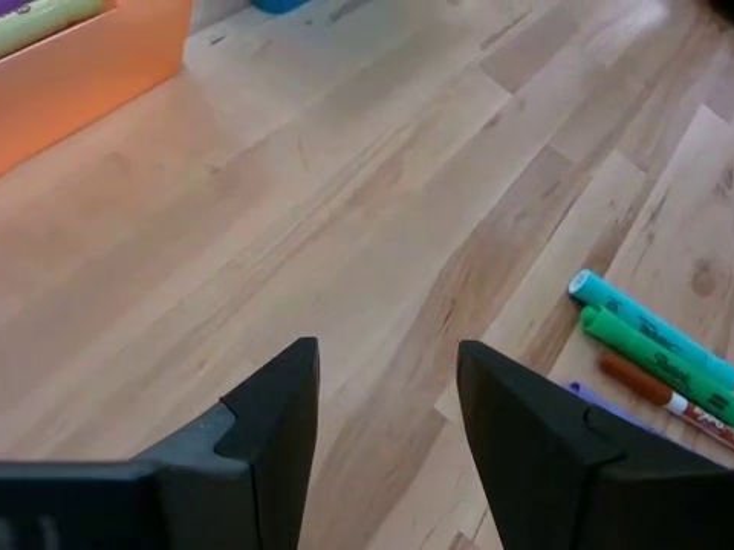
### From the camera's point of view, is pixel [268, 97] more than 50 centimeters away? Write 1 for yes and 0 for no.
0

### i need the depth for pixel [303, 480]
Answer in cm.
8.7

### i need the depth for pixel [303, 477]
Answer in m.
0.087

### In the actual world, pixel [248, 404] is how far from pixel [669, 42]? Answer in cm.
60.7

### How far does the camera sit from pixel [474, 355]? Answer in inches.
3.9

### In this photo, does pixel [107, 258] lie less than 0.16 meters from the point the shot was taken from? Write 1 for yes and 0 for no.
0

